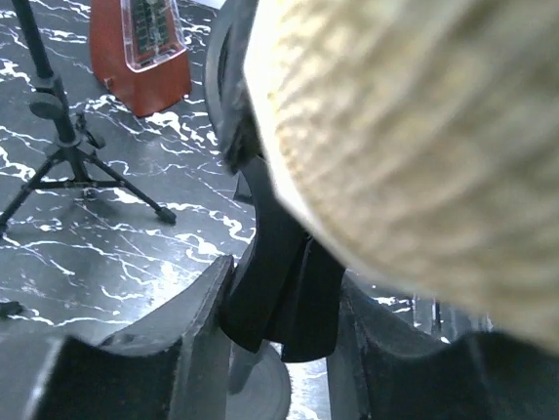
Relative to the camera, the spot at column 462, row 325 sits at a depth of 0.460 meters.
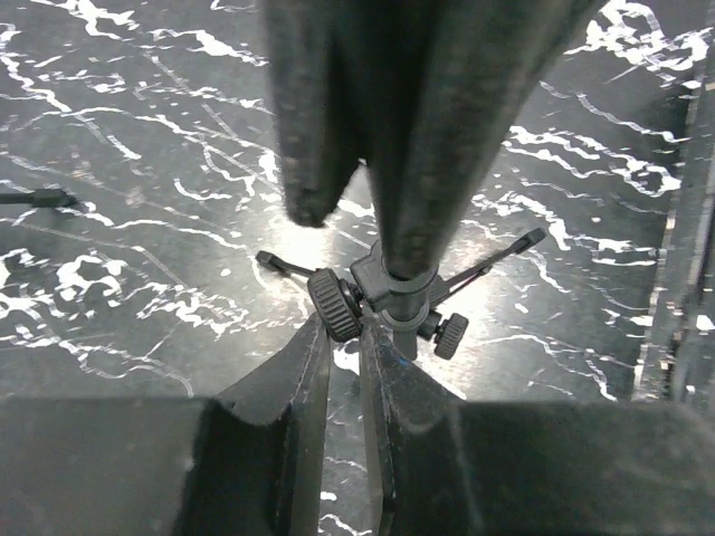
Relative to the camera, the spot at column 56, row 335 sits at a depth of 0.282 meters.
